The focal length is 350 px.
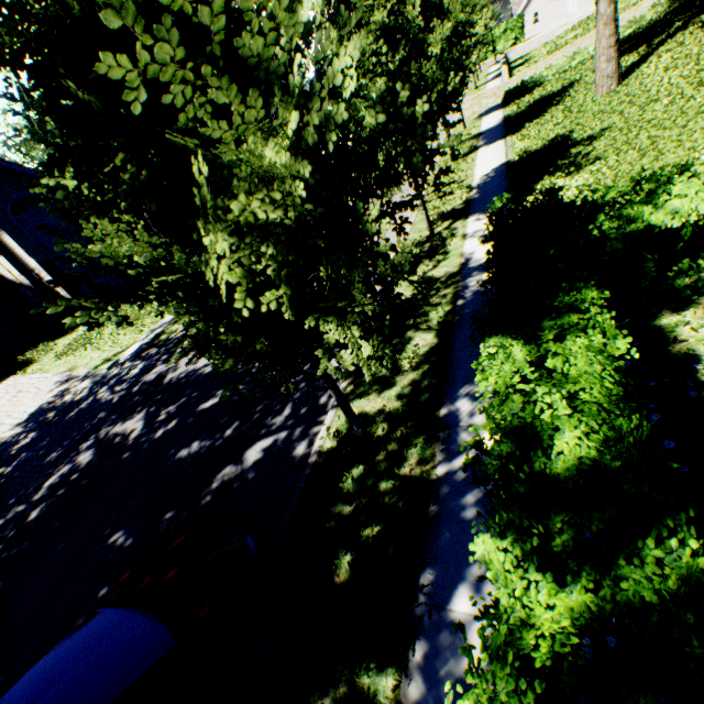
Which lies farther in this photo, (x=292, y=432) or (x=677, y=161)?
(x=677, y=161)

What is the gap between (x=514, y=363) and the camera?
337 centimetres

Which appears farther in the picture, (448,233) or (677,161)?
(448,233)

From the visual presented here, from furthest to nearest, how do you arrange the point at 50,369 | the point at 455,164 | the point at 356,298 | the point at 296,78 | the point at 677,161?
the point at 50,369
the point at 455,164
the point at 677,161
the point at 356,298
the point at 296,78

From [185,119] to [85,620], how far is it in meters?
5.06

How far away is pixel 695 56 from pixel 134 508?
20.1 meters

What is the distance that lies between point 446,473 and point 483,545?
88.6 inches

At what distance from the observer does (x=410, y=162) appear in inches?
348

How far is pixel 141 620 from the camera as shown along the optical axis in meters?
3.51

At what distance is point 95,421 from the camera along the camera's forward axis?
1091 cm

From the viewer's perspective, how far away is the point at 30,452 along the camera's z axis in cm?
1115

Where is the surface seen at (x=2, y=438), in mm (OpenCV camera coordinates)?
(-12891, 3187, 12992)

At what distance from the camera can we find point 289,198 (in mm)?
2297

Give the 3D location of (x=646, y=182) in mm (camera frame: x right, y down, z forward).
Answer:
(3958, -2286, 4734)

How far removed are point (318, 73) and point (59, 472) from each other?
37.2 ft

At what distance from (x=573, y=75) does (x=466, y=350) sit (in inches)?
820

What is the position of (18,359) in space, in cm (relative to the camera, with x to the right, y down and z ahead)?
(-1875, 40, 1977)

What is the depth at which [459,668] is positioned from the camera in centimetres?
309

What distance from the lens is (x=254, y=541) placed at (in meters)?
4.16

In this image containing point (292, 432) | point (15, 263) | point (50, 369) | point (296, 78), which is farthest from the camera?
point (15, 263)

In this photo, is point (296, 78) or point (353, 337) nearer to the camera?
point (296, 78)

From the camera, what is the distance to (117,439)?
9398 mm

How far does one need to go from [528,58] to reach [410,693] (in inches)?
1902
